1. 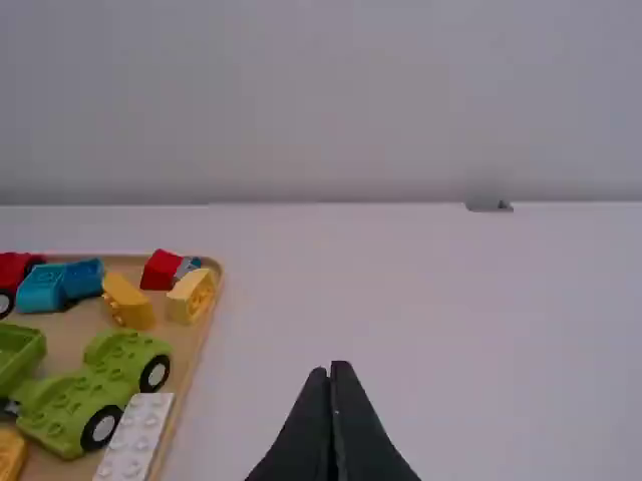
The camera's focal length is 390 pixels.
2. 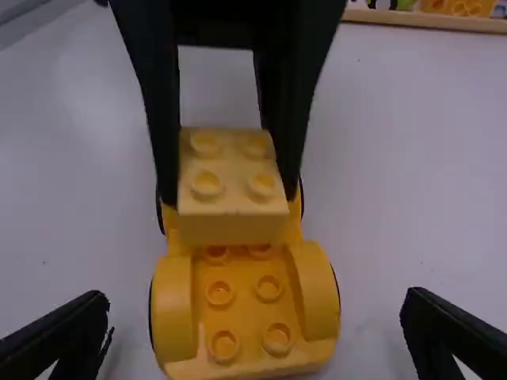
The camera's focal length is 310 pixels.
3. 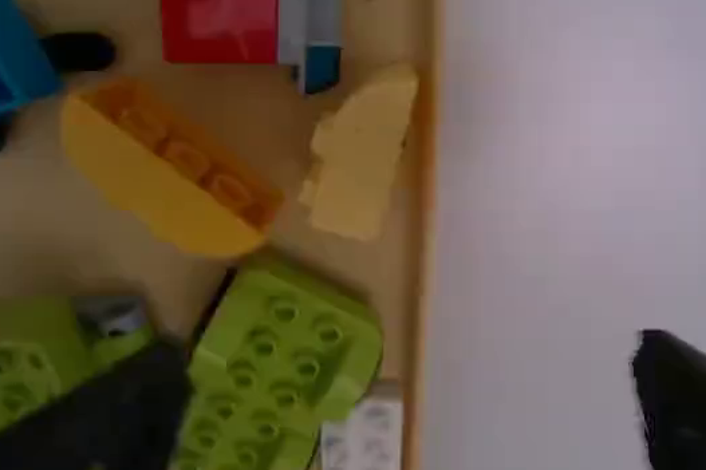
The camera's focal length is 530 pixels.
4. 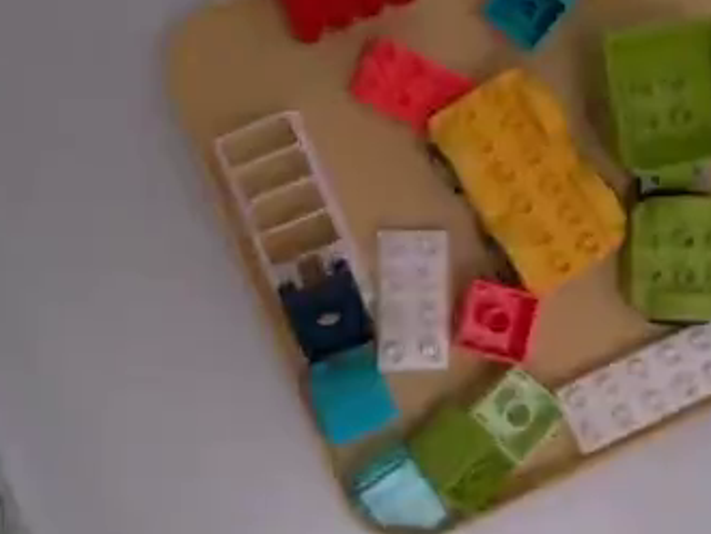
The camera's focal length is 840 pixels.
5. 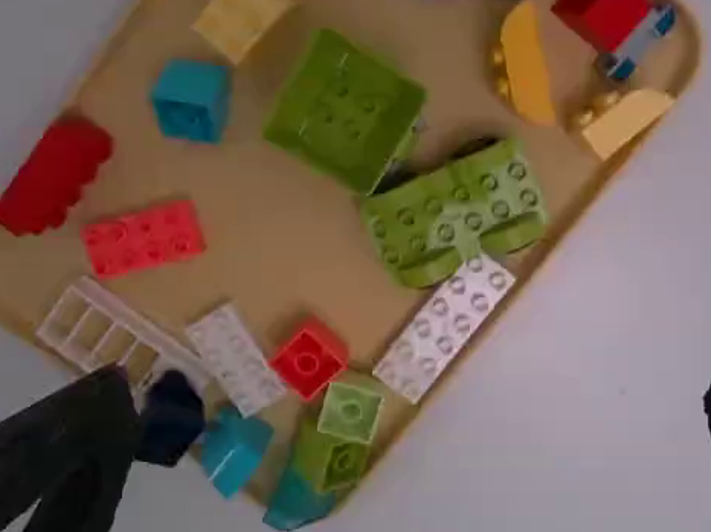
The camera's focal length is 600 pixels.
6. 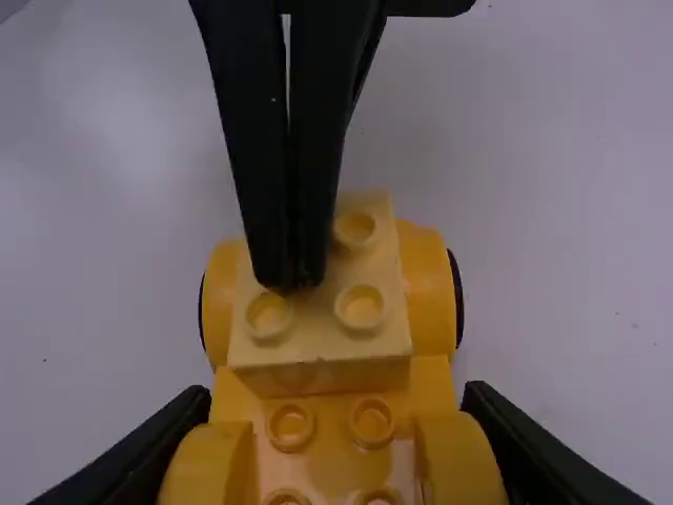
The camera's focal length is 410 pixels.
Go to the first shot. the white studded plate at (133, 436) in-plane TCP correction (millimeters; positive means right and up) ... -131, -157
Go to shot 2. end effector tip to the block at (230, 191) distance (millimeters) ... 36
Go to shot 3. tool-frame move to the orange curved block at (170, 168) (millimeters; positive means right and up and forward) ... -64, +12, +55
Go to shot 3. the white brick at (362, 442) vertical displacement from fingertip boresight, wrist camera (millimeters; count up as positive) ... -108
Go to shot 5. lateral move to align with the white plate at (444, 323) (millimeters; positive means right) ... +12
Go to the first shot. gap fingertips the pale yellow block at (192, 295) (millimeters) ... 286
